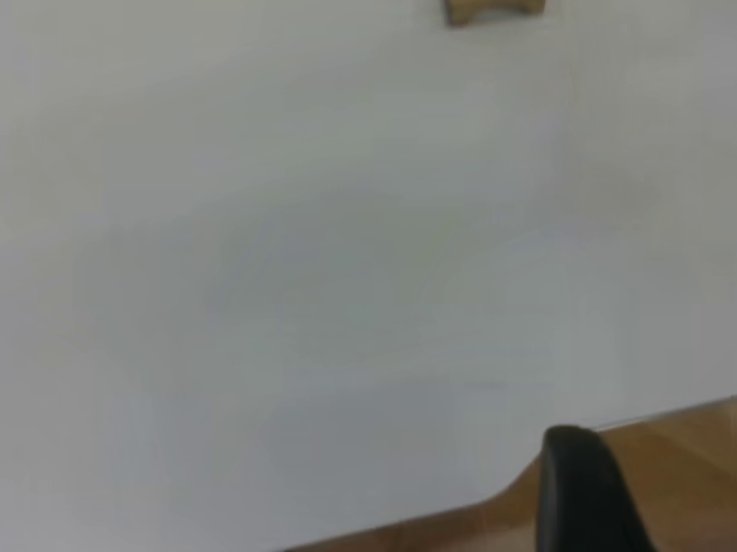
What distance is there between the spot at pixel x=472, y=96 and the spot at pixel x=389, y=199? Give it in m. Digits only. 0.090
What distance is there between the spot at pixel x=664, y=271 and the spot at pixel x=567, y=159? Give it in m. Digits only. 0.092
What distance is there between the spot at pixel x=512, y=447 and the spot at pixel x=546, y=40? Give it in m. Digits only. 0.270
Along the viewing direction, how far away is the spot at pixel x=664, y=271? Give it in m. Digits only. 0.511
